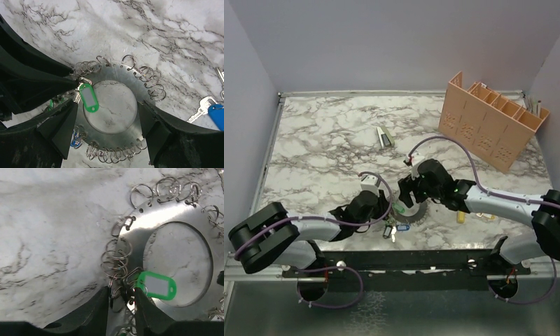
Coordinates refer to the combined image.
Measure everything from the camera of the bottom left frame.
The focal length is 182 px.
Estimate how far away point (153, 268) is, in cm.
17.4
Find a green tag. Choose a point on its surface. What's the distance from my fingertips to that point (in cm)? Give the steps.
Where the fingertips would meet: at (121, 291), depth ≈ 14.9 cm
Green tag: at (156, 286), depth ≈ 16.8 cm
Ahead = object depth - fingertip depth = 16.8 - 14.9 = 1.9 cm
Right of the fingertips ≈ 3.1 cm
Down from the fingertips ≈ -0.2 cm
Distance = √(ahead² + right² + down²) = √(1.9² + 3.1² + (-0.2)²) = 3.6 cm
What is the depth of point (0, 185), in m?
0.128
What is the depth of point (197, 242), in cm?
19.9
